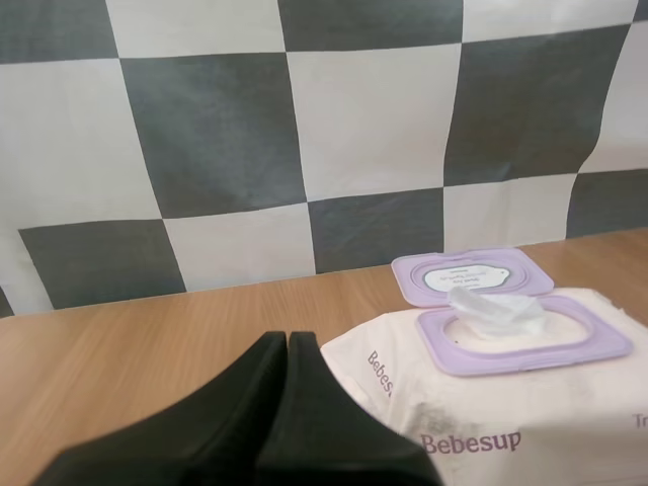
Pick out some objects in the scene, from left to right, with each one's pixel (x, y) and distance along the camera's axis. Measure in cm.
checkered cloth: [148, 147]; 38.7 cm
white wet wipes pack: [583, 424]; 19.2 cm

